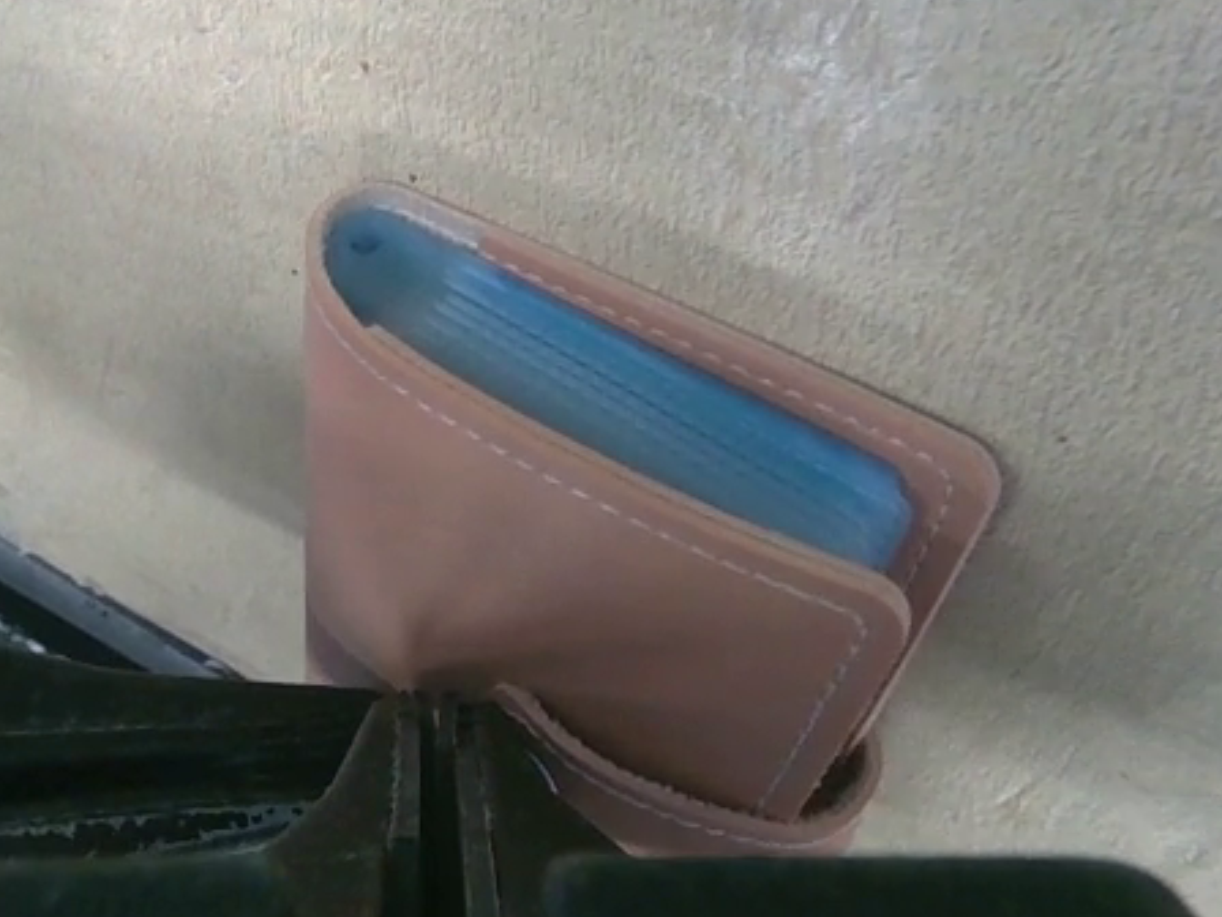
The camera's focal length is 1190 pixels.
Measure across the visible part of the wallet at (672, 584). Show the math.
Real size ~ 7.0 cm
Edges: (309, 426), (894, 681)
Size in the image = sqrt((894 - 309)**2 + (681 - 426)**2) = 638 px
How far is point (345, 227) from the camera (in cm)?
13.5
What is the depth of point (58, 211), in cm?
17.7
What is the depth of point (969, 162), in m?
0.095
